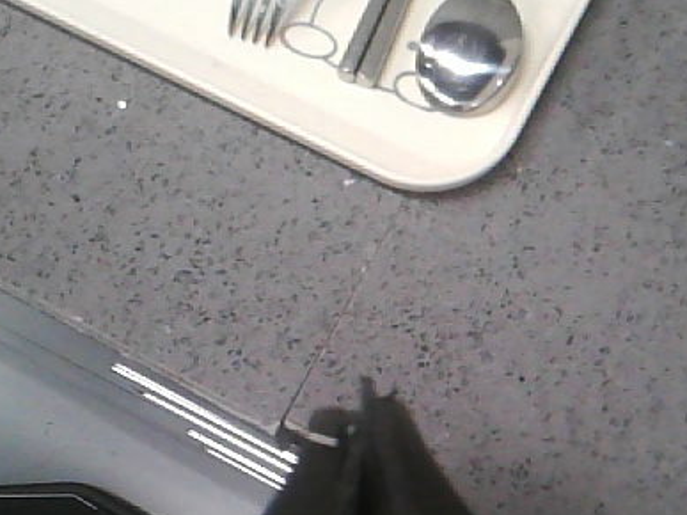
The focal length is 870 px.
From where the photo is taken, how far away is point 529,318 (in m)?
0.28

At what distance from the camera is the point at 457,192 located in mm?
301

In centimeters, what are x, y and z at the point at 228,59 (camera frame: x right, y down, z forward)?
(-4.2, -7.3, 32.0)

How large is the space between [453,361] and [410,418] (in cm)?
2.3

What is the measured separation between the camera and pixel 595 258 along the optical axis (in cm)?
29.1

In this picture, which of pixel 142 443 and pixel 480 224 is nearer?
pixel 480 224

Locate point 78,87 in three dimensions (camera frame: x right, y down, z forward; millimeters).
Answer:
(-97, -62, 319)

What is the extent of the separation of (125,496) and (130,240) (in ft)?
3.16

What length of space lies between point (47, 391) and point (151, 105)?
100.0cm

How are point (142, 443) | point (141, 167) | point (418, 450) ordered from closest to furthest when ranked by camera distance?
point (418, 450)
point (141, 167)
point (142, 443)

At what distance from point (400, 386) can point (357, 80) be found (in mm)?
112

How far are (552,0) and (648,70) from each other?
0.04 meters

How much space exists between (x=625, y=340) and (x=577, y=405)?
0.089 feet

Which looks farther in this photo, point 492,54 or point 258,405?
point 492,54

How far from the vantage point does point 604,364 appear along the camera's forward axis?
27.8cm

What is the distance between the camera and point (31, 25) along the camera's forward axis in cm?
32.9

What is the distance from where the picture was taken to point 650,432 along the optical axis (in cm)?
27.1

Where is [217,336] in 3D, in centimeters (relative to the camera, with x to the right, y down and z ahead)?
(-4.1, 2.6, 28.5)

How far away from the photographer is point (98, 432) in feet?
3.96

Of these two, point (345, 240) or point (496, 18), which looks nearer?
point (345, 240)

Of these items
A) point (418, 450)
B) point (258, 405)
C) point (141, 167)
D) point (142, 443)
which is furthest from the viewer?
point (142, 443)

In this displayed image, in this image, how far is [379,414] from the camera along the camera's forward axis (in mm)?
112

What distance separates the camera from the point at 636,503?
0.26 metres
